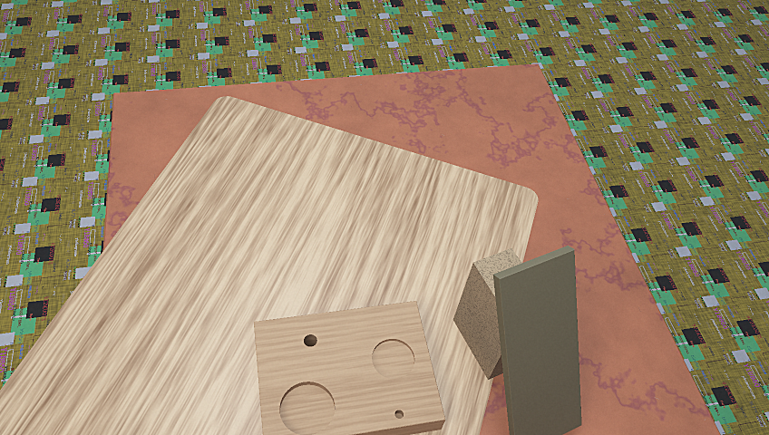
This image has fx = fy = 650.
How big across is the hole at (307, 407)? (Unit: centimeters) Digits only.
4.8

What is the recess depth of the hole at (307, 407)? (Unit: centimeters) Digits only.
0.7

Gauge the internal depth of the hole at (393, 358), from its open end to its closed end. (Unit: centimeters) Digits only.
0.4

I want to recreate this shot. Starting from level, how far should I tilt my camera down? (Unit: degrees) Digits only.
53

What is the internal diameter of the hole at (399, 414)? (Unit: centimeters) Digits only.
0.8

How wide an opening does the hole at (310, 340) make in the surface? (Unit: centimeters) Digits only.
1.3

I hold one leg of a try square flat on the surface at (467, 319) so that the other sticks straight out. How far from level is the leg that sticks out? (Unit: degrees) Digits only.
0

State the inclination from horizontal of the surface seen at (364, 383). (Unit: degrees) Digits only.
0

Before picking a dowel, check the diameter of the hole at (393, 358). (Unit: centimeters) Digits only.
4.0

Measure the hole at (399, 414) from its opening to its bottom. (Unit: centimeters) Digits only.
0.8

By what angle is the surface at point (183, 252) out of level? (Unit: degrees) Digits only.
0

